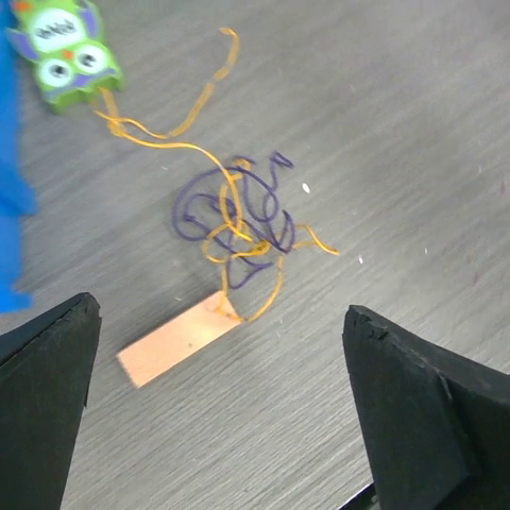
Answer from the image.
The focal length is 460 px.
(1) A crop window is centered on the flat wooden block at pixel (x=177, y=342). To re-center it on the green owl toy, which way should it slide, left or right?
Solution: Left.
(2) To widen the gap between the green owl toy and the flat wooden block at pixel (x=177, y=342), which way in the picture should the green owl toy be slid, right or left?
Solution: Left.
